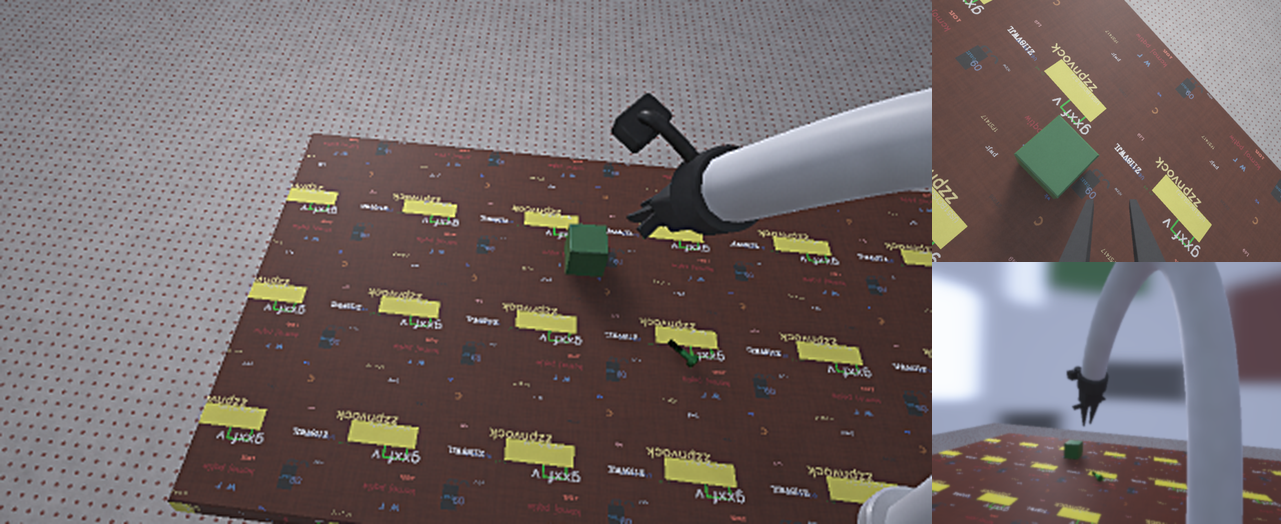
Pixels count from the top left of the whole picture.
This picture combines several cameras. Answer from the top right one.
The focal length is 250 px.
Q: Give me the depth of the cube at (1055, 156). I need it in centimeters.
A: 19.1 cm
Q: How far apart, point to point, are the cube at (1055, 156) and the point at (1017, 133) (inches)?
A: 2.4 in
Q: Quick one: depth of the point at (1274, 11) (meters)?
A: 1.843 m
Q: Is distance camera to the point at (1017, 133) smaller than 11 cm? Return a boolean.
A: false
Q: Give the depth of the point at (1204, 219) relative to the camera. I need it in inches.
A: 10.2 in
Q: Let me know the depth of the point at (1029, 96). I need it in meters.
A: 0.244 m
